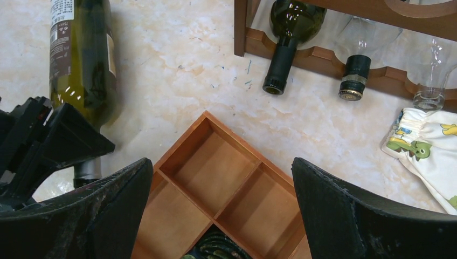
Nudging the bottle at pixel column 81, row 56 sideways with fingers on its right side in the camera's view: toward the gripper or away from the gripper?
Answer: Away from the gripper.
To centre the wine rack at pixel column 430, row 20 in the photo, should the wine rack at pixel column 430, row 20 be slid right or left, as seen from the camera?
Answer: Left.
